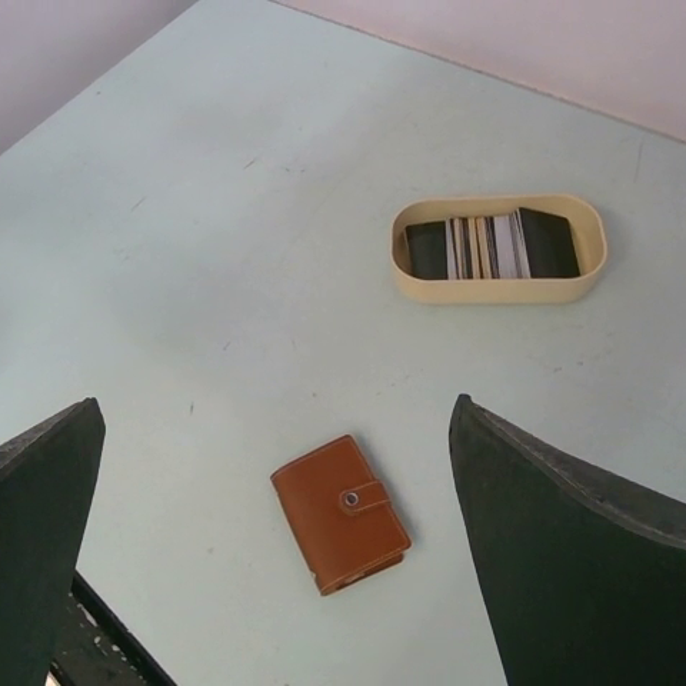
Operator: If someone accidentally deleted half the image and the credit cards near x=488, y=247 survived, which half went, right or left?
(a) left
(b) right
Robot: (a)
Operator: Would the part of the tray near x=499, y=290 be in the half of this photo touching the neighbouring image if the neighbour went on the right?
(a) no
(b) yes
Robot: (b)
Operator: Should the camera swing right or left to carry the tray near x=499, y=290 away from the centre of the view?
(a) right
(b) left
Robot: (b)
